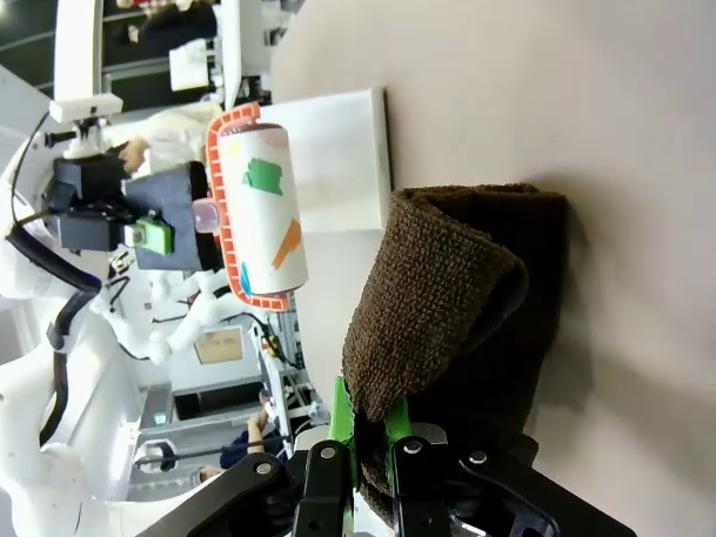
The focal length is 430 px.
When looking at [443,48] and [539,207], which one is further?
[443,48]

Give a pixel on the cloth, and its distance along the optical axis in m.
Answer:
[448,289], 0.110 m

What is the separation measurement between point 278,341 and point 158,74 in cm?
441.6

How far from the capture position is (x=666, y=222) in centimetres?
11.7

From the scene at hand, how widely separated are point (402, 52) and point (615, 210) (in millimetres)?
194

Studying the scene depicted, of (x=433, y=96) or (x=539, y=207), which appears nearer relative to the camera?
(x=539, y=207)

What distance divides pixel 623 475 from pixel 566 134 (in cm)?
14.4

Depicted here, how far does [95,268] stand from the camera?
0.43 meters

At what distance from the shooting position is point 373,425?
119mm

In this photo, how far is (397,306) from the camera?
0.376 feet

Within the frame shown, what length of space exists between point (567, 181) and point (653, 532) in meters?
0.15

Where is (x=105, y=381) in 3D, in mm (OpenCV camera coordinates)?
(-2896, 1286, 4203)

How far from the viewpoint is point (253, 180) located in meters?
0.25

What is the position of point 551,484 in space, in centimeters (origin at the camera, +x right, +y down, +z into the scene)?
(4.4, 4.8, 8.0)

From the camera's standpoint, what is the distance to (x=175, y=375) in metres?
5.16

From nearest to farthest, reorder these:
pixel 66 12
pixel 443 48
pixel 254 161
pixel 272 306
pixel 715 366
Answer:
pixel 715 366 < pixel 443 48 < pixel 254 161 < pixel 272 306 < pixel 66 12

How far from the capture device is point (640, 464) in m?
0.13

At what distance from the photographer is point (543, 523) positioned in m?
0.07
